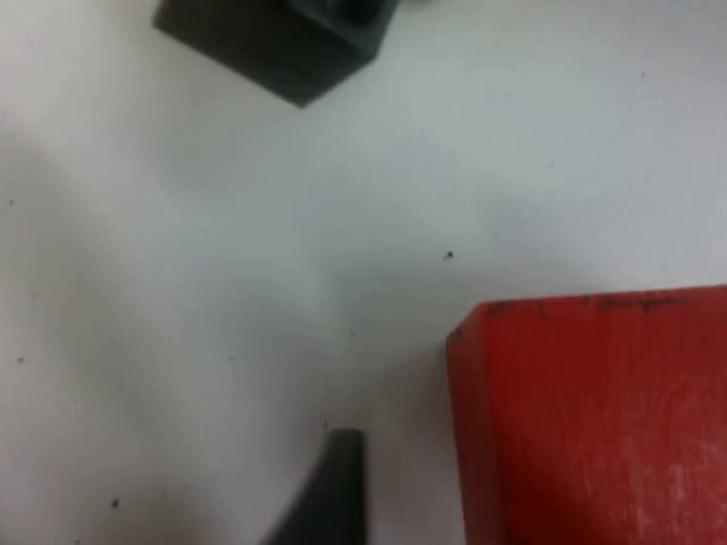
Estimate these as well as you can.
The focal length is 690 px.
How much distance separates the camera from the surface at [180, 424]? Estimated at 15 centimetres.
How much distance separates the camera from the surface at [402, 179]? Estimated at 16 centimetres.
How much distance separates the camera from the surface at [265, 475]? Estimated at 15 centimetres.
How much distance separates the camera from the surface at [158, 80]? Estimated at 16 centimetres.
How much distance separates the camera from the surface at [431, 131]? Estimated at 16 centimetres.
